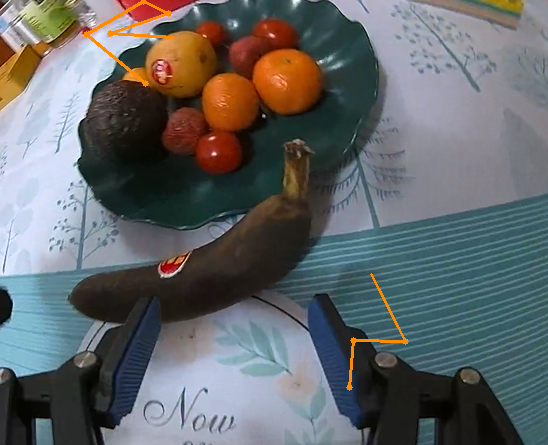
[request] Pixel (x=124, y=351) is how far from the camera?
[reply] Approximately 7.7 cm.
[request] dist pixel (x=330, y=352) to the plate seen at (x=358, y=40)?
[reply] Approximately 19.8 cm.
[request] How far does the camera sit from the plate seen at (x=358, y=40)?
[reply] Approximately 18.5 cm.
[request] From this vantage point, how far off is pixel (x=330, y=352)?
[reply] Approximately 9.6 cm.
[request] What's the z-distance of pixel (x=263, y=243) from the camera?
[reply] Approximately 13.6 cm.
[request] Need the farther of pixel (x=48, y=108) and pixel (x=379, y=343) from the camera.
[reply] Pixel (x=48, y=108).
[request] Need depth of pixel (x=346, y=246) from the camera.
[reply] Approximately 16.2 cm.
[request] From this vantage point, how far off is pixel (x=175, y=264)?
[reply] Approximately 14.7 cm.
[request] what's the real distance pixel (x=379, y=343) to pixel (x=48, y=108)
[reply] Approximately 43.2 cm.
